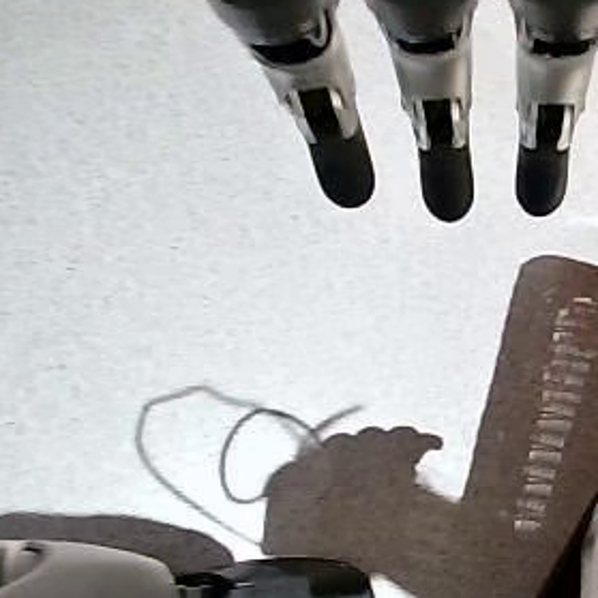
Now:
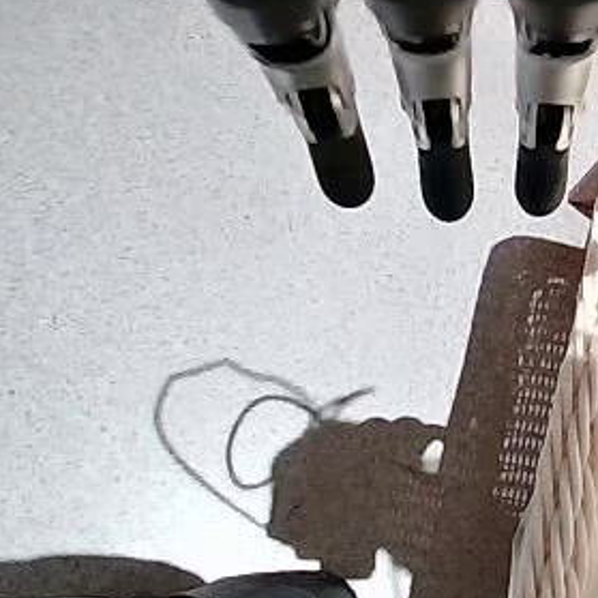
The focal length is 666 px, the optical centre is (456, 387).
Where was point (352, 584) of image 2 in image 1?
[370, 576]
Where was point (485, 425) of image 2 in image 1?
[509, 435]
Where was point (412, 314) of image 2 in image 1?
[445, 321]
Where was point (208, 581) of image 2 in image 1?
[233, 563]
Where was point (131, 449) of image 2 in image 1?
[170, 430]
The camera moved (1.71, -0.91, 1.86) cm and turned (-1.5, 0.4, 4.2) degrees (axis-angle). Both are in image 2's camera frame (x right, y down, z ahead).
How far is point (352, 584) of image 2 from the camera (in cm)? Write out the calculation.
Match in image 1: (370, 576)
Lens distortion: small
With the camera's turn undone = (370, 576) rotated by (1.5, -0.4, -4.2) degrees = (379, 563)
Disparity in x = 379 - 352 = 27 px
Pixels from centre = 379 - 456 = -77 px
Depth = (focal length * move right - pixels from centre * move ahead) / disparity = (666 * 1.71 - (-77) * 1.86) / 27 = (1138.86 - (-143.22)) / 27 = 1282.08 / 27 = 47.5 cm
